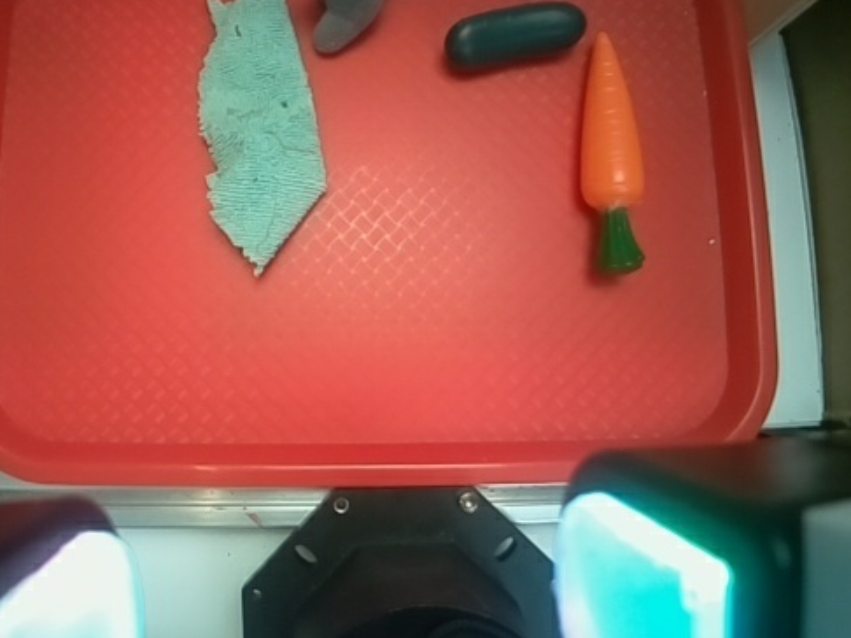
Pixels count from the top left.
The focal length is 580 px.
The real-world width of the dark green toy seen at column 513, row 37 is close to 2.6 centimeters.
From where the picture was taken, the dark green toy seen at column 513, row 37 is about 27.7 centimeters away.
The length of the dark green toy seen at column 513, row 37 is about 7.1 centimeters.
